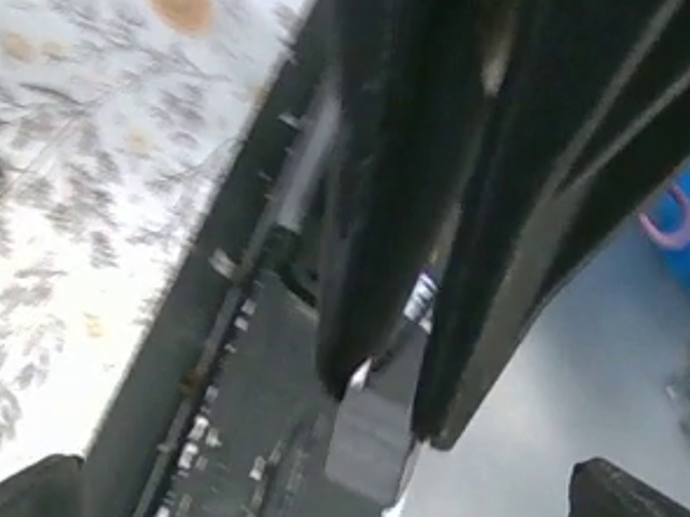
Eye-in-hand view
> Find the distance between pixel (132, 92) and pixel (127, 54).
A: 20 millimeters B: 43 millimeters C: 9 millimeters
A
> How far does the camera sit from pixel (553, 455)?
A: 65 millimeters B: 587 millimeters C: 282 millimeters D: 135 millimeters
B
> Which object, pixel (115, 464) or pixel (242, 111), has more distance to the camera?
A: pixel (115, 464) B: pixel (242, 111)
B
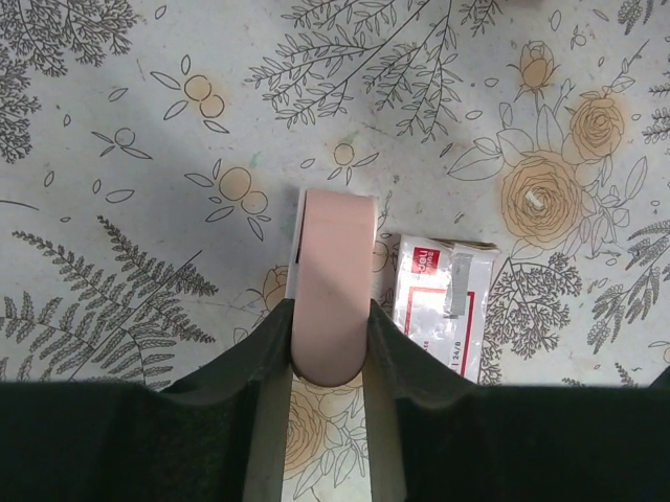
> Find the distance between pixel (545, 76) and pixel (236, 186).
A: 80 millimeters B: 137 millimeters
B
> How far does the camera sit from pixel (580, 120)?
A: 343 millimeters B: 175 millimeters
B
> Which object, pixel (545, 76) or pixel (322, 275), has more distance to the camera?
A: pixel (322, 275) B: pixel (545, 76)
B
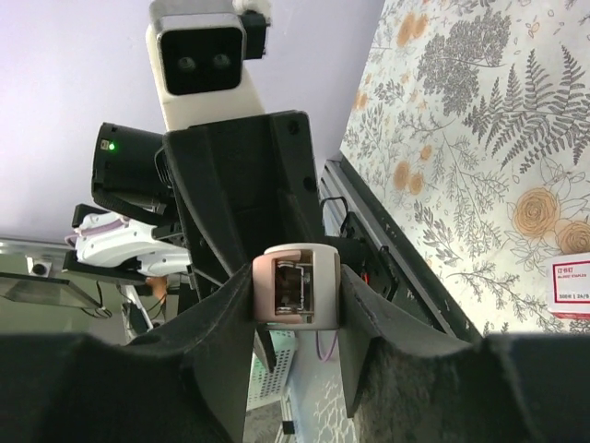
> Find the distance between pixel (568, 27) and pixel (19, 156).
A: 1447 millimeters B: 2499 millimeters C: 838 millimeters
C
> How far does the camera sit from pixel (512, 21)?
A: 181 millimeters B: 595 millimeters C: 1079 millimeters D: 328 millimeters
D
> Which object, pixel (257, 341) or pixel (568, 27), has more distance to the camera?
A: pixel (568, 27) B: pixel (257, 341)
A
